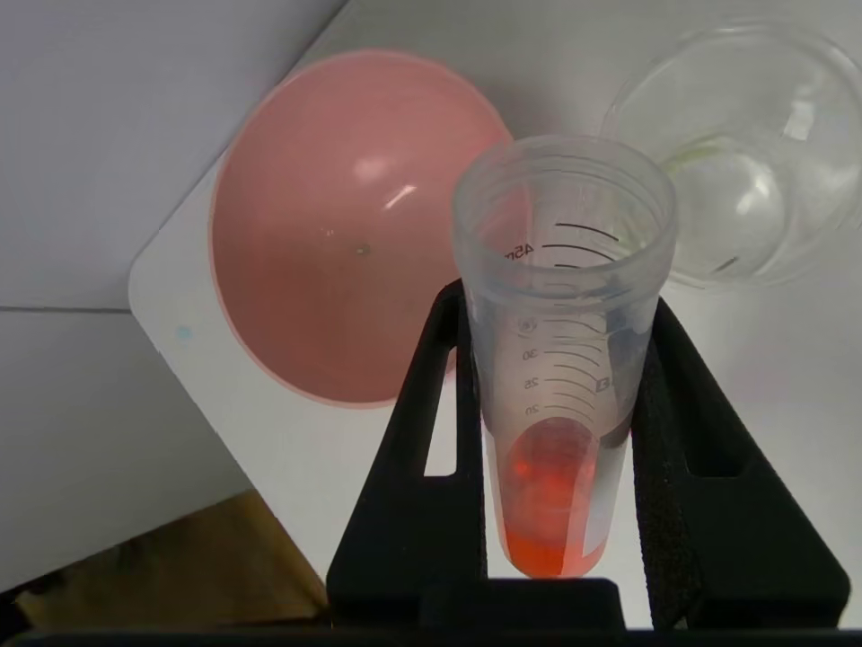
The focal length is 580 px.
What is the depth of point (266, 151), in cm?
26.6
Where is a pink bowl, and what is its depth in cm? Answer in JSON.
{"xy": [357, 145], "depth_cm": 28.8}
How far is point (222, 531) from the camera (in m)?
1.327
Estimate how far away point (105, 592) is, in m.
1.419
